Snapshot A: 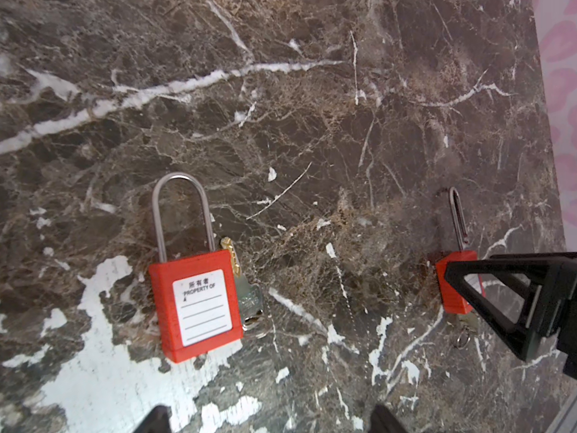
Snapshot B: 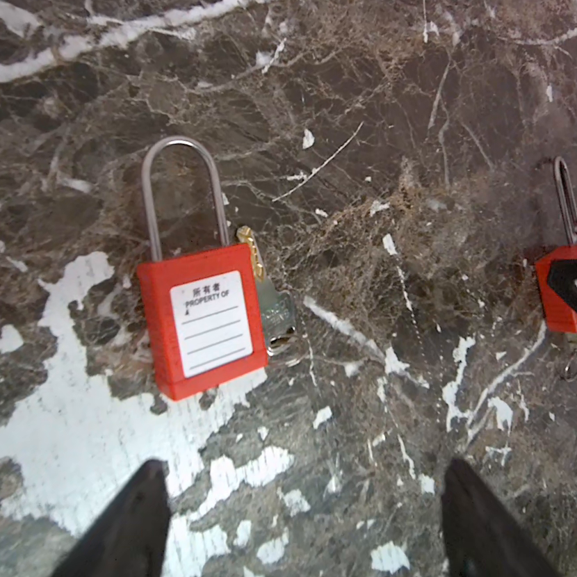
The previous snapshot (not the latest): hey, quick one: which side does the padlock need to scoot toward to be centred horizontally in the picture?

right

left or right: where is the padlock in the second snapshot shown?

left

